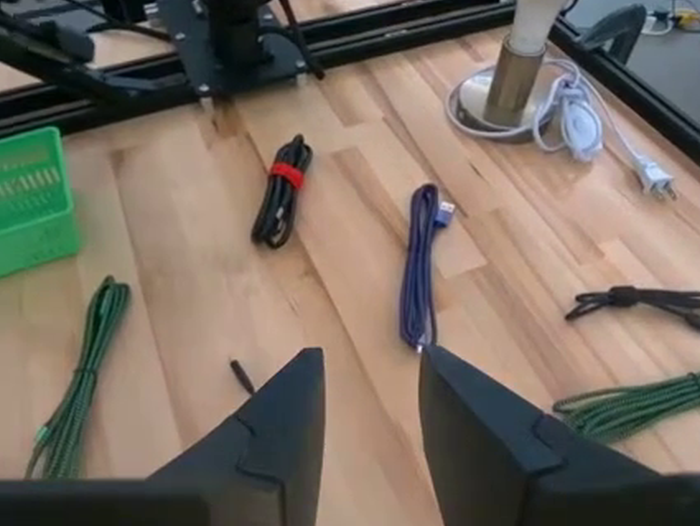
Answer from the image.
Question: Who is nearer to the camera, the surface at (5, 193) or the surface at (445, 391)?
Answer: The surface at (445, 391), by the look of it.

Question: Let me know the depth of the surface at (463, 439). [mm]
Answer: 80 mm, roughly.

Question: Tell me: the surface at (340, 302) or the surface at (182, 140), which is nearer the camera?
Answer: That would be the surface at (340, 302).

